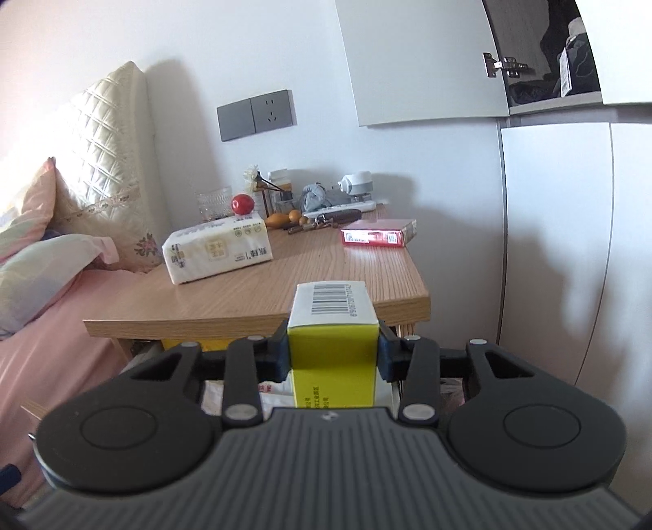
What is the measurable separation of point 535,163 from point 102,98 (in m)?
0.941

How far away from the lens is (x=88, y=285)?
452 millimetres

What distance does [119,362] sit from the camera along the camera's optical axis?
1.298 feet

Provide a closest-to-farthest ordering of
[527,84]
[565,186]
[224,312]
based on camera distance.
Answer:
[224,312] → [565,186] → [527,84]

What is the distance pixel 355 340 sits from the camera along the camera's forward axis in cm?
10.8

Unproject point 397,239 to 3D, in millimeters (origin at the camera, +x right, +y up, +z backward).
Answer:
(76, 13, -340)

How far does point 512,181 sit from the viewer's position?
1.864ft

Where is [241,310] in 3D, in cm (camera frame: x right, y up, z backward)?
(-7.8, -5.2, -25.6)

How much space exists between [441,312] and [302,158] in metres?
0.503

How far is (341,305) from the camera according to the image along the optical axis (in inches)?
4.81

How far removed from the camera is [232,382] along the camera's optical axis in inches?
2.64

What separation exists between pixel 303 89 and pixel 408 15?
0.956 feet

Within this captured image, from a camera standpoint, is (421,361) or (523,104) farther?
(523,104)

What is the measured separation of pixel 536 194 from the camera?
18.81 inches

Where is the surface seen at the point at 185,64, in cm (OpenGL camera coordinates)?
(-35.1, 45.2, -57.0)

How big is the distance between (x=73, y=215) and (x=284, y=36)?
66.5 centimetres

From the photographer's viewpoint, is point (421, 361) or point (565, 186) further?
point (565, 186)

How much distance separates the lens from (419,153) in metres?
0.613

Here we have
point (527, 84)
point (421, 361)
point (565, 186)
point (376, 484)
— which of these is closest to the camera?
point (376, 484)

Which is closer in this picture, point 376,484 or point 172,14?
point 376,484

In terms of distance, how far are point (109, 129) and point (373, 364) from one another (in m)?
0.724

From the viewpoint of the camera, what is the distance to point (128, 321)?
26.2 centimetres

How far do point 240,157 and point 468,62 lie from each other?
1.807 ft
